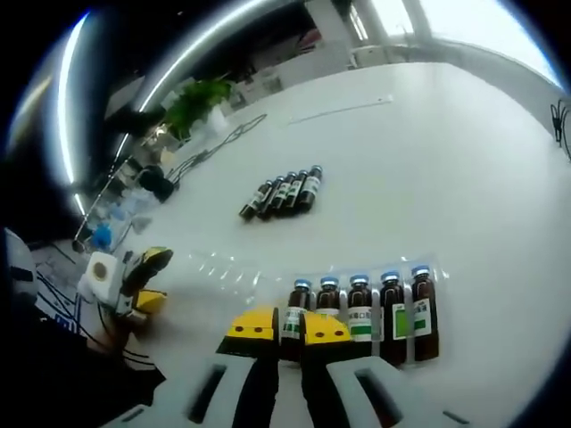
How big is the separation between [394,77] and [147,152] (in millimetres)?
6352

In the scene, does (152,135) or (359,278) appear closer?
(359,278)

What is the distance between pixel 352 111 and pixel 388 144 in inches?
6.98

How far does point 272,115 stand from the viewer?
1.884 ft

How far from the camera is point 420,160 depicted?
0.19 m

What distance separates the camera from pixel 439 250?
126 mm

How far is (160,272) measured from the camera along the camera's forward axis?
0.29m

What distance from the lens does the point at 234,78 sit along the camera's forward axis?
12.567ft

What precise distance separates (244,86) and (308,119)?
4.77 metres

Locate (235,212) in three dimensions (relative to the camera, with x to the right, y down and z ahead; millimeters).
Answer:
(-96, -9, 288)

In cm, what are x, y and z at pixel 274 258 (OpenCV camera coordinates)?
(-2.3, 4.3, 20.0)

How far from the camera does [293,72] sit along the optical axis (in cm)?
95.3

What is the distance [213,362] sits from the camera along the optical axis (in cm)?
5.0

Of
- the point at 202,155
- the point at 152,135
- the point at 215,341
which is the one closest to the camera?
the point at 215,341

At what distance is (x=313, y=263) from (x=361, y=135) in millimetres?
229

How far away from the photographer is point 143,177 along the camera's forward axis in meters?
0.47

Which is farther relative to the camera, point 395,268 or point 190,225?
point 190,225

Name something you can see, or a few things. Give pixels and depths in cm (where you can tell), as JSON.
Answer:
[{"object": "clear tray", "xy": [234, 265]}, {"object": "bottle", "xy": [292, 322], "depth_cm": 10.1}, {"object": "table", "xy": [464, 160]}]
